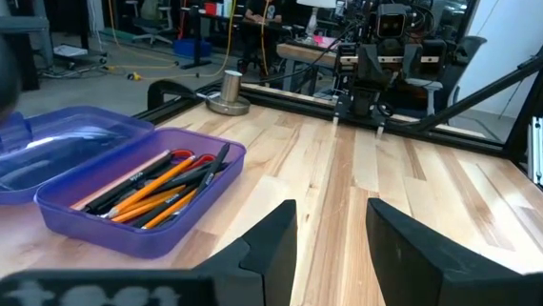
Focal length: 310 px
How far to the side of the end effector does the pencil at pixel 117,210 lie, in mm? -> 205 mm to the left.
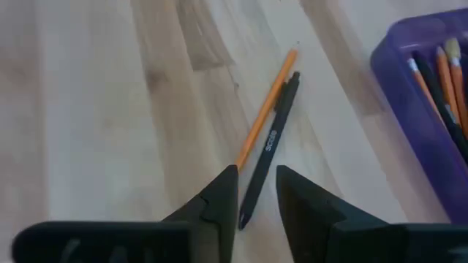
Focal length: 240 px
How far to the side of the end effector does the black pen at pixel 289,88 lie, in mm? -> 38 mm to the right.
